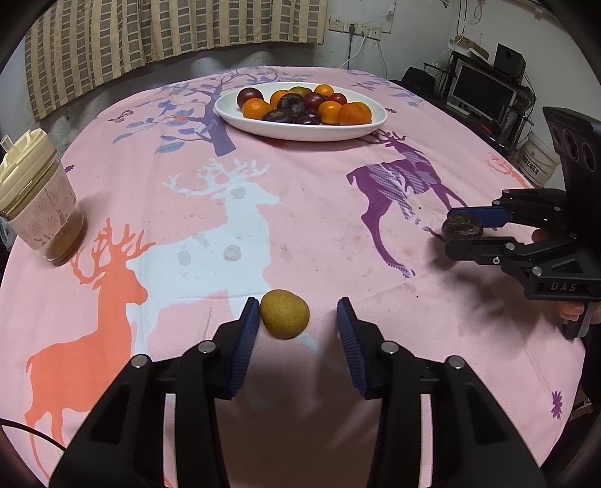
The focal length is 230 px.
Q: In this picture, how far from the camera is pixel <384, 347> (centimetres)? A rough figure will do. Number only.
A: 7
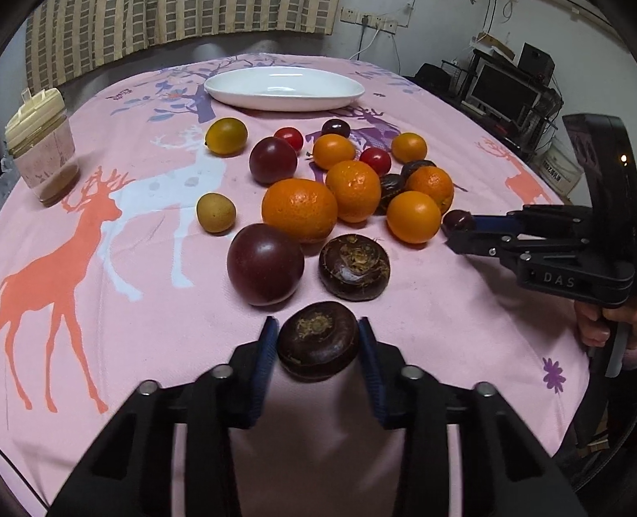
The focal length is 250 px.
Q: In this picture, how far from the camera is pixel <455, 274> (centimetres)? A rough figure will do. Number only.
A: 16
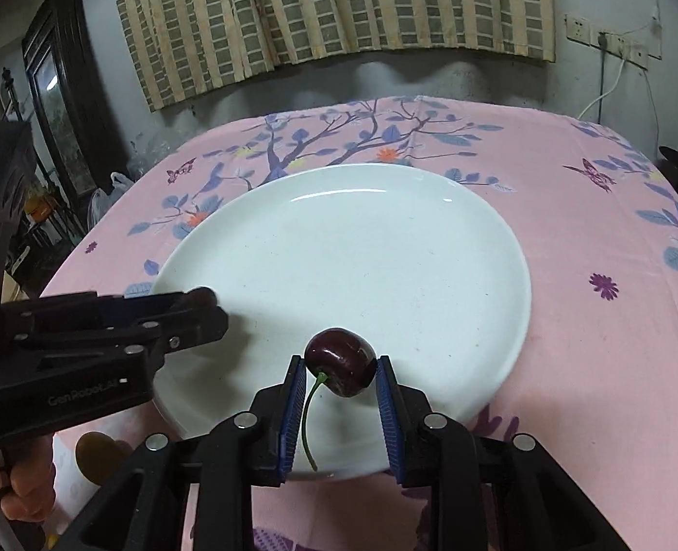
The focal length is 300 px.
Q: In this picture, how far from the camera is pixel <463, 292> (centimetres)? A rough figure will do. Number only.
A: 17
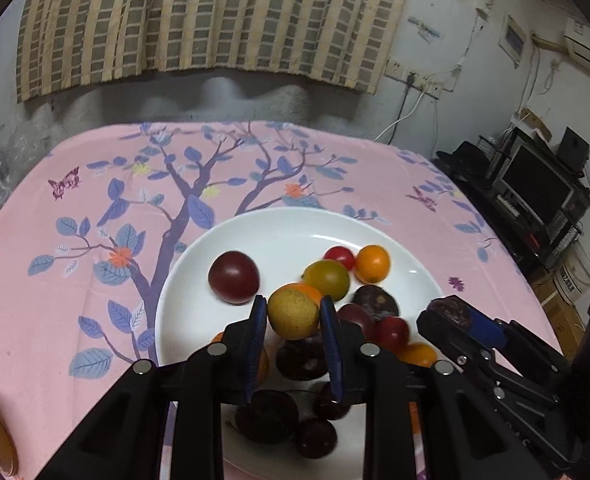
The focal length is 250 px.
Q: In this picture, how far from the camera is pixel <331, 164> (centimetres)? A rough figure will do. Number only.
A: 42
